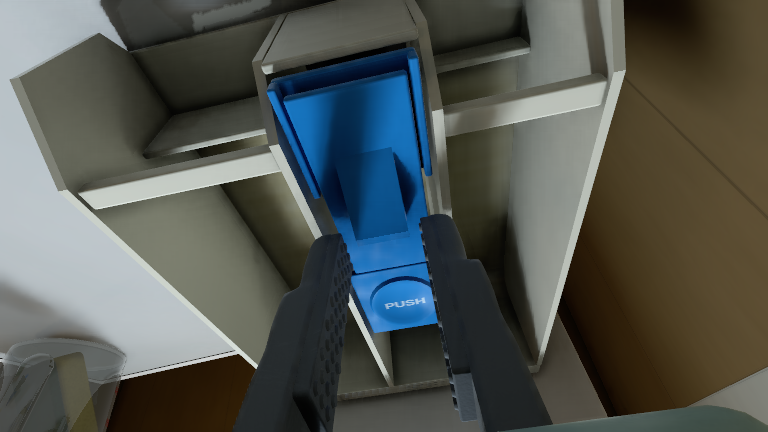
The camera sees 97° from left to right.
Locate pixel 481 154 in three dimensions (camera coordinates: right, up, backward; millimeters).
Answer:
(52, 33, -185)

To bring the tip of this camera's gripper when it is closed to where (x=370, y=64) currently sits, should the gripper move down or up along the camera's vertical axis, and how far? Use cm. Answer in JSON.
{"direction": "up", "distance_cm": 4.3}

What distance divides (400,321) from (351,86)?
121 mm

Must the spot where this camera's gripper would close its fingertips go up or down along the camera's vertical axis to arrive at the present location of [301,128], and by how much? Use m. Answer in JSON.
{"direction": "up", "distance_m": 0.027}

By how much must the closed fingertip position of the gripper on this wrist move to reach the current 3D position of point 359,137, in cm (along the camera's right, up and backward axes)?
(-0.7, 2.5, 3.4)

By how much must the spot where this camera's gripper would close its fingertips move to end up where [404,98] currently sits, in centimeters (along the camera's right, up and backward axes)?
(0.5, 3.4, 4.1)

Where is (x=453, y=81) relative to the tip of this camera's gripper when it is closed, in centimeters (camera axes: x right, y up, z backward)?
(3.1, 6.3, -2.1)

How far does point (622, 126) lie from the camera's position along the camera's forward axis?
1.101 feet

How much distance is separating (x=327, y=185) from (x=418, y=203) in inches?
1.26

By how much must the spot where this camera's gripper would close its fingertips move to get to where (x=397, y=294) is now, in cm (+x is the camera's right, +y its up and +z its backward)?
(0.6, -3.4, -2.2)

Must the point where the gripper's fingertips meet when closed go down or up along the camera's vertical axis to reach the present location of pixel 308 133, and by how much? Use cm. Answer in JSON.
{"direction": "up", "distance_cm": 2.6}

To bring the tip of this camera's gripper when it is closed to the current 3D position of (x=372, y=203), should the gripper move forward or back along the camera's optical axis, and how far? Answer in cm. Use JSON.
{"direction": "back", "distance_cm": 2.4}

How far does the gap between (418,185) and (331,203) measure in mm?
30

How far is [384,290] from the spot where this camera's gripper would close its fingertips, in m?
0.036

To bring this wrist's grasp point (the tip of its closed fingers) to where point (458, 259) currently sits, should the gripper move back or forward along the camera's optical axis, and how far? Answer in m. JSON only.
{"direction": "back", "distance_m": 0.045}

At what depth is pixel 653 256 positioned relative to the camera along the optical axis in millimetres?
353

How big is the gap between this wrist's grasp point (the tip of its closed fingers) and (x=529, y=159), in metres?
0.079

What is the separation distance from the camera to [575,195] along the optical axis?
0.405ft

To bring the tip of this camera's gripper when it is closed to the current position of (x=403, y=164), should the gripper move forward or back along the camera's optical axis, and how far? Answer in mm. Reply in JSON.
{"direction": "back", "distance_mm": 26}

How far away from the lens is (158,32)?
138mm
